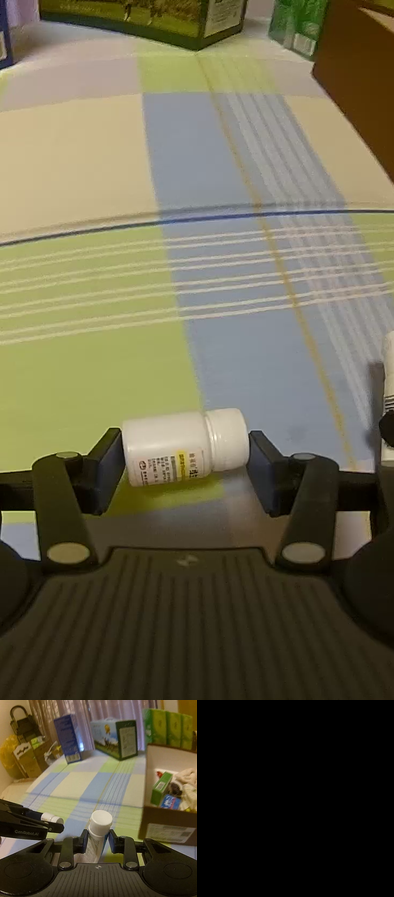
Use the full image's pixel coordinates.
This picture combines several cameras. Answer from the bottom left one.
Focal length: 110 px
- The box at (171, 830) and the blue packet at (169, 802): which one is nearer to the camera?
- the box
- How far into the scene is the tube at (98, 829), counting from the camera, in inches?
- 4.8 inches
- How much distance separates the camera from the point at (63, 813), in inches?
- 14.1 inches
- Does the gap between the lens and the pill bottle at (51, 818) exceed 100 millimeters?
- yes
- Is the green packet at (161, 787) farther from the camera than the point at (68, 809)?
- no
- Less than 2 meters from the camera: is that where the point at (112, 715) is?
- yes
